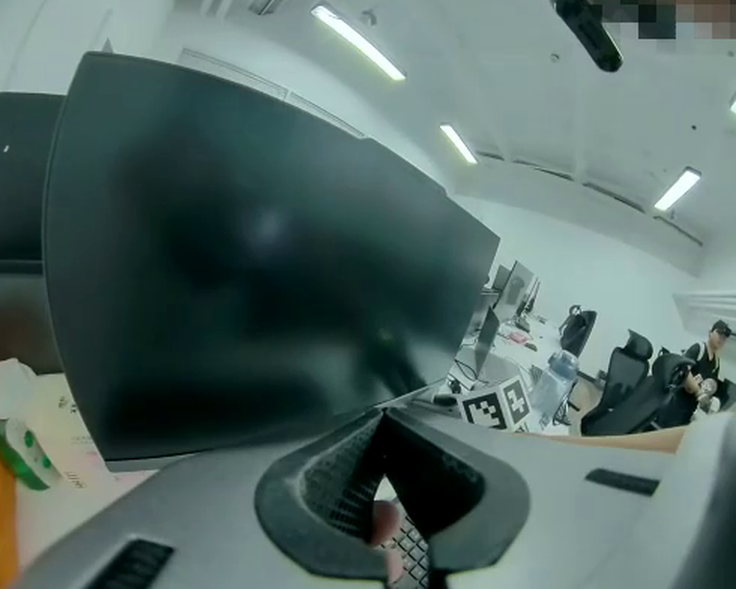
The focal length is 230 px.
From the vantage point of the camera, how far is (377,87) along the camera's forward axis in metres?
2.551

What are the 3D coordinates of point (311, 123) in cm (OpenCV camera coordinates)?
(-4.1, -12.2, 14.0)

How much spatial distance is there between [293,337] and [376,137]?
3.587 meters

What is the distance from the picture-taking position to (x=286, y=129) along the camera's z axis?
13.3 cm

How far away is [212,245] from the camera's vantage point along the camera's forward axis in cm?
13.4

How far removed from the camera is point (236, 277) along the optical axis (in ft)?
0.495

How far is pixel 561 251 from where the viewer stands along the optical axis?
335.8 cm

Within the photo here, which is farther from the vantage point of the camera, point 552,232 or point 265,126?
point 552,232

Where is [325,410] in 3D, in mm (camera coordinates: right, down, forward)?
(-53, 140, 255)

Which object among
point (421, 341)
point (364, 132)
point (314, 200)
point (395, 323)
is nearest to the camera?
point (314, 200)

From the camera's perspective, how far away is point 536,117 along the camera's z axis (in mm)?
2384

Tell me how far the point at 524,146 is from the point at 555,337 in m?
3.667

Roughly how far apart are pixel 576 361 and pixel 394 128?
378.0cm

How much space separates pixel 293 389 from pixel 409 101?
424.5cm

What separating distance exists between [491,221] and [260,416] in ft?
16.404

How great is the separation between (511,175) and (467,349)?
15.256 ft

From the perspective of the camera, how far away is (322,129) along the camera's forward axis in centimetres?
14.6

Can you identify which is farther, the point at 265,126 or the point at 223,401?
the point at 223,401

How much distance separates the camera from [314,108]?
87.57 inches

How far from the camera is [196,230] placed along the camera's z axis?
12.4 centimetres

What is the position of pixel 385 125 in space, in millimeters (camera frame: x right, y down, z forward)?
(229, -2512, 2933)

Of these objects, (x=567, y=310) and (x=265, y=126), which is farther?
(x=567, y=310)

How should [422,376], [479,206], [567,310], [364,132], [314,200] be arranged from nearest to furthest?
[314,200] → [422,376] → [364,132] → [567,310] → [479,206]
